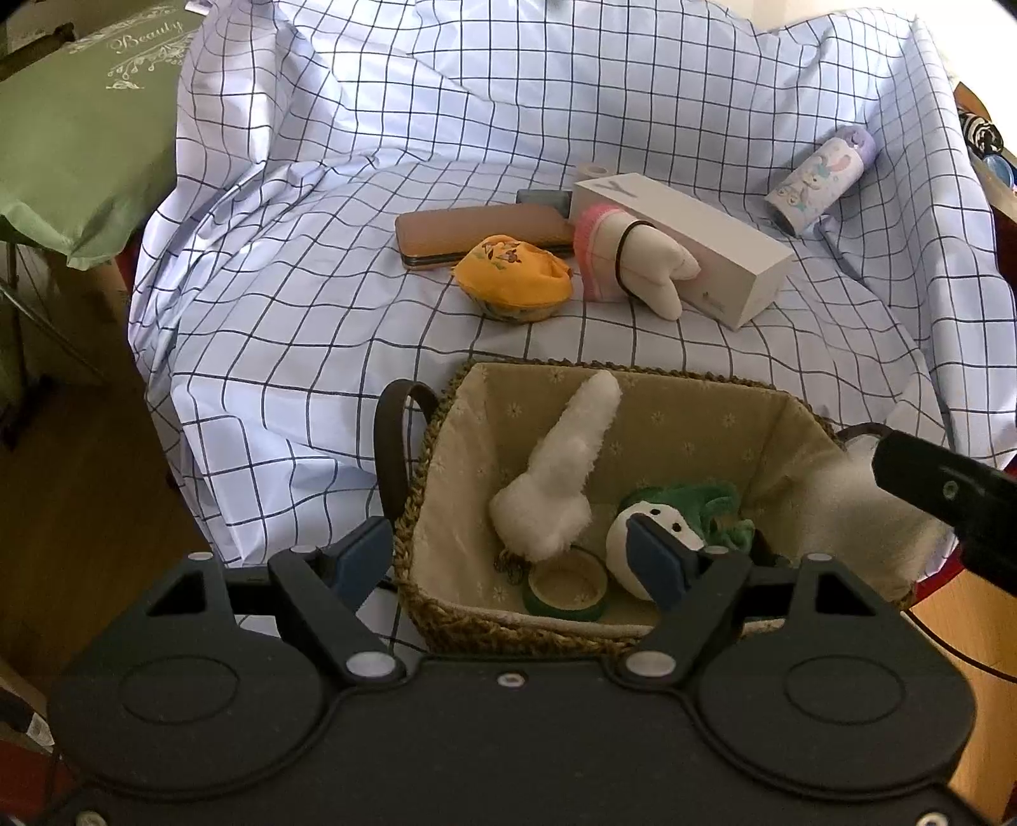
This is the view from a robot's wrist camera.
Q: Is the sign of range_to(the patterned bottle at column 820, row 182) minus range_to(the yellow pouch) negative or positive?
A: Positive.
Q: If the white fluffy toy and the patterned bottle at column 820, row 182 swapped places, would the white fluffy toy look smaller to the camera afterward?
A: Yes.
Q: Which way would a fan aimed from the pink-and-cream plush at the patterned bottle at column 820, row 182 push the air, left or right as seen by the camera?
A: Right.
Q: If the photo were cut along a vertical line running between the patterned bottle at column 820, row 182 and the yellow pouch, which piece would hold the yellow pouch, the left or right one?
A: Left.
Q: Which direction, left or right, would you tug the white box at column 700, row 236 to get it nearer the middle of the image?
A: Left.
